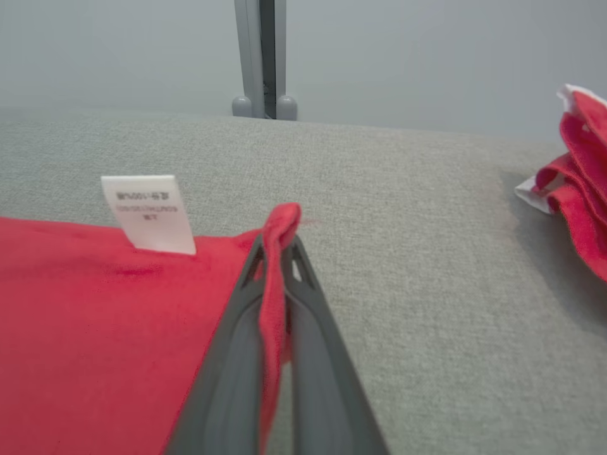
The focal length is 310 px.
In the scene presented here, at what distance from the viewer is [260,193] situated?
19.8 centimetres

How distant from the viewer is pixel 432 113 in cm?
56.3

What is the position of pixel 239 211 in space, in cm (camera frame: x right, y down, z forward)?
(-3.9, -1.0, 18.5)

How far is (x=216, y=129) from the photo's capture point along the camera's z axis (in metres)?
0.261

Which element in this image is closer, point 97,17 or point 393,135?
point 393,135

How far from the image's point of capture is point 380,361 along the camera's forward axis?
132 mm

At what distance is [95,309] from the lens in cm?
12.5

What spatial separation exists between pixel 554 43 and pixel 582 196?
0.460 m

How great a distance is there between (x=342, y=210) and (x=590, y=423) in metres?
0.144

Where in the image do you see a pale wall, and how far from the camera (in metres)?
(68,50), 0.517 metres

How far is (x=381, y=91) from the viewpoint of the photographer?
1.788ft

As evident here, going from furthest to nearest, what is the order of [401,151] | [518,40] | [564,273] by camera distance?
1. [518,40]
2. [401,151]
3. [564,273]

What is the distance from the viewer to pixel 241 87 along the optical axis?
1.805 ft

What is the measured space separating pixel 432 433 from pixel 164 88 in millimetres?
637

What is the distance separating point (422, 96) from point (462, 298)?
48.4cm

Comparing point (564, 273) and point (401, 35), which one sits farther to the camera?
point (401, 35)

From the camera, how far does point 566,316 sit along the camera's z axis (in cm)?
15.3

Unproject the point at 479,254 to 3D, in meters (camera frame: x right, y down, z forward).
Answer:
(0.096, 0.015, 0.175)
